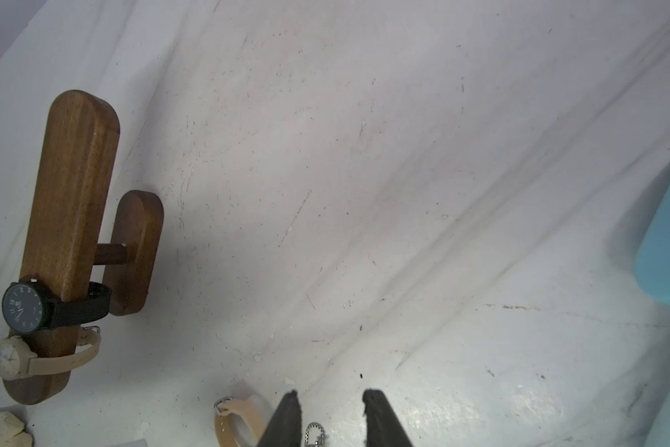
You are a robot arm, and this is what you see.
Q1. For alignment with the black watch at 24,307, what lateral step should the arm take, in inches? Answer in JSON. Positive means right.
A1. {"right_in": -10.0}

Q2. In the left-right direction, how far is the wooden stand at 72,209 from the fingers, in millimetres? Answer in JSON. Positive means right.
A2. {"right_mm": -211}

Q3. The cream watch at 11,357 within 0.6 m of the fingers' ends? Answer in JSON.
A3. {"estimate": true}

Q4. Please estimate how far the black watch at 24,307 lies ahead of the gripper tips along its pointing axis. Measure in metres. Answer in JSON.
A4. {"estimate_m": 0.122}

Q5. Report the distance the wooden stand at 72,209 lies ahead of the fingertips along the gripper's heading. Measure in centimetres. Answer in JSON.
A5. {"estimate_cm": 15.2}

